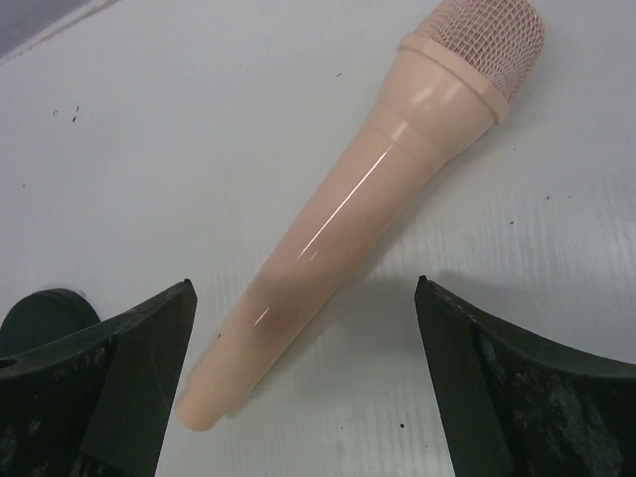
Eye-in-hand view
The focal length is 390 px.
[request] How far off are the gripper fingertips from the microphone, in centimetres? Roughly is fine. Write numbers in words.
[reply] nine centimetres
